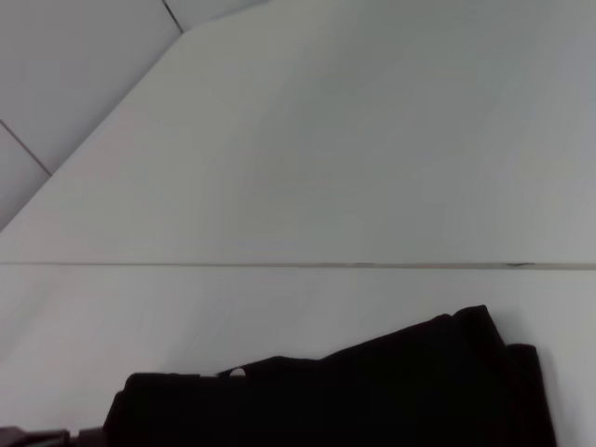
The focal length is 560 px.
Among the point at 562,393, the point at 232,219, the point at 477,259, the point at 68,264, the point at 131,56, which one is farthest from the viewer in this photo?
the point at 131,56

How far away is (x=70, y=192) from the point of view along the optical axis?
2.516ft

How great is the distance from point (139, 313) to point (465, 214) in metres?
0.288

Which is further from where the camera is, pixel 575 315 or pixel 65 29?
pixel 65 29

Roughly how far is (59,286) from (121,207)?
11.7cm

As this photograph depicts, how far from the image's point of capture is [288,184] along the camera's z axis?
53.6 cm

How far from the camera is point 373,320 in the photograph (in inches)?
14.61

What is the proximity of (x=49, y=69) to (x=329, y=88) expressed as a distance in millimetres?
470

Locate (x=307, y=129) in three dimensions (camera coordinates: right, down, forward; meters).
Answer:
(0.004, -0.100, 0.594)

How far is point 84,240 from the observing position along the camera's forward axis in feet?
2.116

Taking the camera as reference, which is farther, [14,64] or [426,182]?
[14,64]

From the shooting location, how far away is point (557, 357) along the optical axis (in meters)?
0.299

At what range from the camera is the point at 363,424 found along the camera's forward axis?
0.315 m

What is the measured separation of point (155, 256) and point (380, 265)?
0.248 meters

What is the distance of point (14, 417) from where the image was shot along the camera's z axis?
1.544ft

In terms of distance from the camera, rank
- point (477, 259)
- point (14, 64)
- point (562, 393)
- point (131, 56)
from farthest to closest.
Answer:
point (131, 56)
point (14, 64)
point (477, 259)
point (562, 393)

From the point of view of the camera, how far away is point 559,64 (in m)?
0.480

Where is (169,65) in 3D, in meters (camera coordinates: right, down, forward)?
(-0.226, -0.270, 0.962)

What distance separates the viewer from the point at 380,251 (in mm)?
414

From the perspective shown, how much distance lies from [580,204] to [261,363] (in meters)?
0.232

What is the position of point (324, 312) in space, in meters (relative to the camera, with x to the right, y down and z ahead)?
(0.015, 0.062, 0.397)

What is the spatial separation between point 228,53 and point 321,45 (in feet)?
0.657

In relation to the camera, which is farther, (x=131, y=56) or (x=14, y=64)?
(x=131, y=56)
